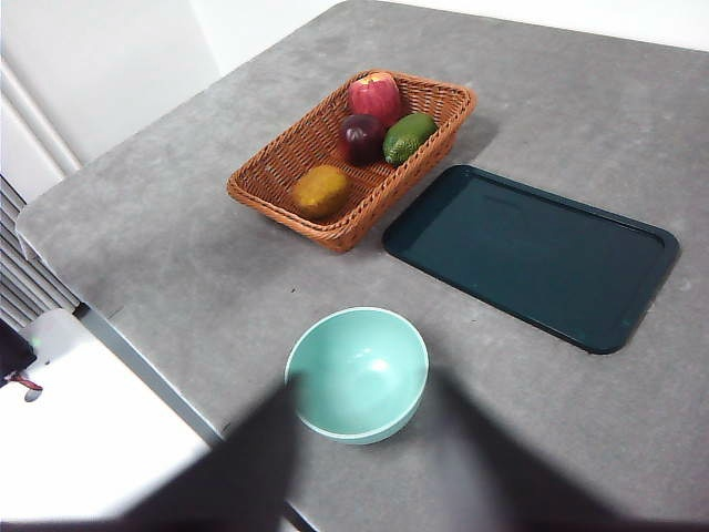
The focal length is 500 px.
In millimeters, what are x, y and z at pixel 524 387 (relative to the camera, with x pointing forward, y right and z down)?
(428, 138, 105)

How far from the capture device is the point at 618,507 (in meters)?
0.357

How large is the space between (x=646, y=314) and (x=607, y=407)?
102mm

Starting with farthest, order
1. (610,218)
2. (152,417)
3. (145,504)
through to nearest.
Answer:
(610,218) → (152,417) → (145,504)

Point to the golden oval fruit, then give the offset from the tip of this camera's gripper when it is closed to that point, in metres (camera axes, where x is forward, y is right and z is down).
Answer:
(321, 190), offset (0.438, -0.048, -0.114)

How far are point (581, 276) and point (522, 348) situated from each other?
0.324 ft

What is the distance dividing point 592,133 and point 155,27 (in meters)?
1.197

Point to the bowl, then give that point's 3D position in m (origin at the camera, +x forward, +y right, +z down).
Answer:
[358,372], at (0.454, -0.005, 0.099)

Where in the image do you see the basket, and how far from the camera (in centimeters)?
(277,177), 63.3 centimeters

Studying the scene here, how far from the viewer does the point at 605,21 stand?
75.5 centimetres

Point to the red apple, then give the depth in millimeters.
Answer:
[376,95], 638 millimeters

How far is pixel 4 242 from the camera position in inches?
52.11

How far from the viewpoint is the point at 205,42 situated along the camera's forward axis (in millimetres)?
1441

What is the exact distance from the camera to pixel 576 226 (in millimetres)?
527

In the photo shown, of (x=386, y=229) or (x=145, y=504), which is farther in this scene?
(x=386, y=229)

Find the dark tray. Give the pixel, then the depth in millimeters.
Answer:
(532, 253), 515 millimeters

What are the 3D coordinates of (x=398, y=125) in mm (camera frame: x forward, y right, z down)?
(608, 42, -169)

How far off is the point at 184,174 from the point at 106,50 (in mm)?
811

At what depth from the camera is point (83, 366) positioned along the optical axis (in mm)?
530

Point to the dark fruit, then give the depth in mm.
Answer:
(361, 136), 607 mm

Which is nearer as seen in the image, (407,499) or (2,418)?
(407,499)

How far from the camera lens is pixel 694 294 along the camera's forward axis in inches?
17.92

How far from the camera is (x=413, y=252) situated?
54.6 cm
